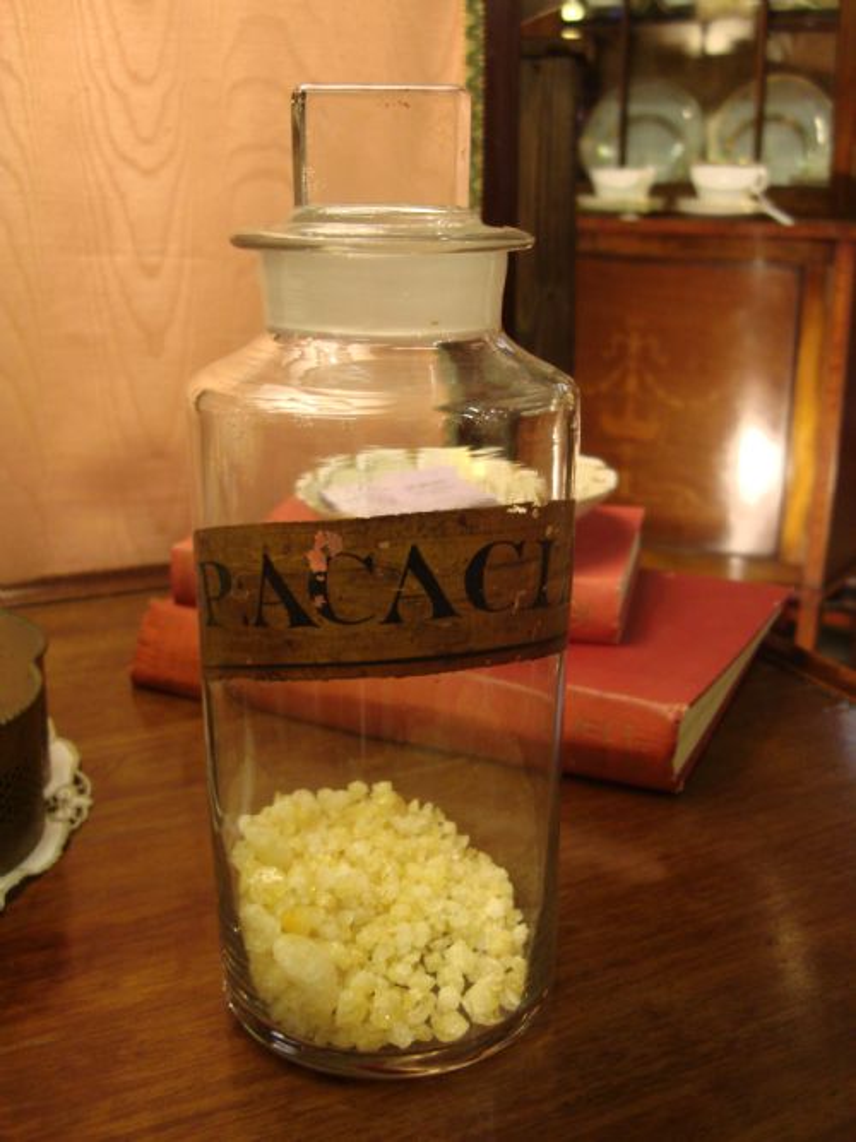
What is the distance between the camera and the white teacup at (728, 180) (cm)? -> About 211.8 cm
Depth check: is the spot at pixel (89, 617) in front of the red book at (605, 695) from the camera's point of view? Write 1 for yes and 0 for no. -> 0
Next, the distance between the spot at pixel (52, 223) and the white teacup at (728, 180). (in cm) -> About 129.7 cm
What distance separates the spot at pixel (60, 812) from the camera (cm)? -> About 76.9 cm
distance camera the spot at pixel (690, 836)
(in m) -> About 0.766 m
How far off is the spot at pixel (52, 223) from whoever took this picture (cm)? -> About 94.7 cm
